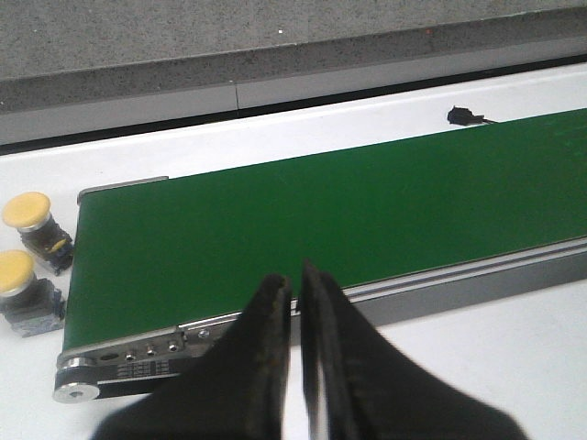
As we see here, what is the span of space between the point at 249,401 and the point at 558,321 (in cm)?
40.1

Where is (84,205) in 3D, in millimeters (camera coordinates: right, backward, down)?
(-182, -393, 5)

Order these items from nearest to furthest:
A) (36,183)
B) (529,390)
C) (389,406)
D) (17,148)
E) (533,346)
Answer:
(389,406), (529,390), (533,346), (36,183), (17,148)

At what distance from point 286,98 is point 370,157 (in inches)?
8.16

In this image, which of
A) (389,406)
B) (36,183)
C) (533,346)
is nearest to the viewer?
(389,406)

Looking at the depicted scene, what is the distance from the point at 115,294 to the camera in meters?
0.33

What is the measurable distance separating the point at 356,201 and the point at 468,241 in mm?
96

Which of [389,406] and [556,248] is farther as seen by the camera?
[556,248]

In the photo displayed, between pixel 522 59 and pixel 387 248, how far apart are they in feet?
1.47

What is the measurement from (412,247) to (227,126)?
316 mm

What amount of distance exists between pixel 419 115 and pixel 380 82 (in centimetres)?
7.2

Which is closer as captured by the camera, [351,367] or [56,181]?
[351,367]

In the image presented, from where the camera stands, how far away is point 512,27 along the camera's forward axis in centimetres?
58.3

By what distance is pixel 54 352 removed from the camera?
14.82 inches

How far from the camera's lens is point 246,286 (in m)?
0.34

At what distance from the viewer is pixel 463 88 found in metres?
0.63

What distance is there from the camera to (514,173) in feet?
1.34

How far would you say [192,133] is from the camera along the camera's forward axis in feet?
1.87

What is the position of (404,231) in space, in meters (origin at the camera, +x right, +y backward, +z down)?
(0.090, -0.367, 0.026)

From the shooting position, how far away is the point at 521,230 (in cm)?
36.5

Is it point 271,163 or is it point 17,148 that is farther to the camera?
point 17,148

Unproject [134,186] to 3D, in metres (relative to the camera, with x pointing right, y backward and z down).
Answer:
(-0.144, -0.407, -0.012)

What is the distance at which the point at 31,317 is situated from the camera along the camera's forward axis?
0.37 m
